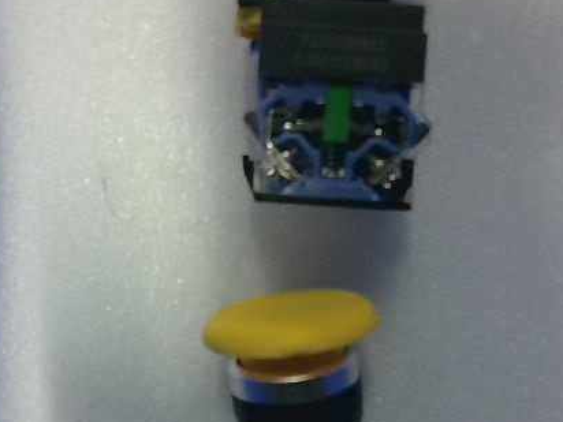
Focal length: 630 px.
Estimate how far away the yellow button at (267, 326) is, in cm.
14.2
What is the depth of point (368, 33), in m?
0.122
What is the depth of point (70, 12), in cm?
15.0
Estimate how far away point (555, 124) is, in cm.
15.6
